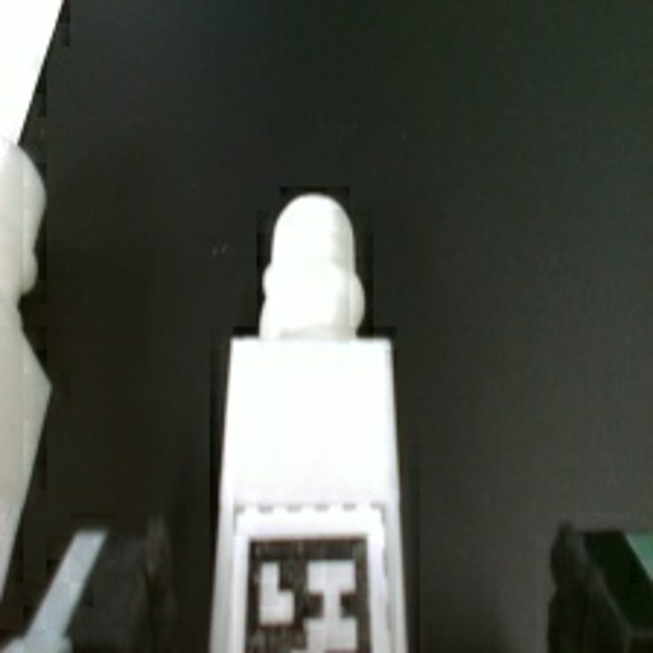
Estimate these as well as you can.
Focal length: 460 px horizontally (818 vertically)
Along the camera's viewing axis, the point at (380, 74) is 0.159m out.
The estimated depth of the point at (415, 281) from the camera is 0.132m.
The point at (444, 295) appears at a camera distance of 0.130m.
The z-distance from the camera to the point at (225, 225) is 0.135m.
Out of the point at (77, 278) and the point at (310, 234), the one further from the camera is the point at (77, 278).
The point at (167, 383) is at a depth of 0.118m.
